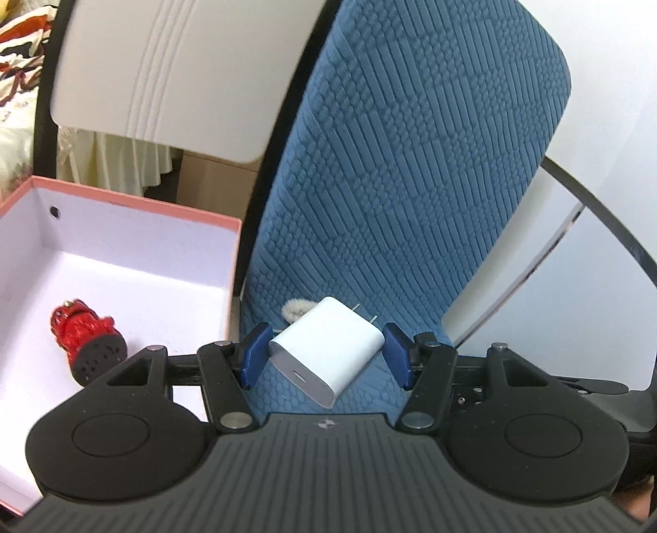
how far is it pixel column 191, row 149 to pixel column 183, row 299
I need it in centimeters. roughly 18.6 cm
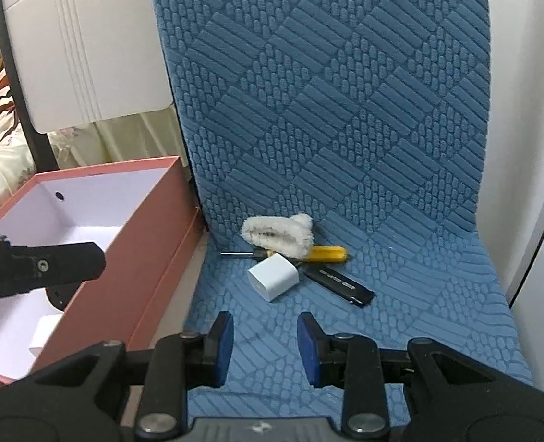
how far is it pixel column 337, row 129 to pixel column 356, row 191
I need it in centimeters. roughly 7.8 cm
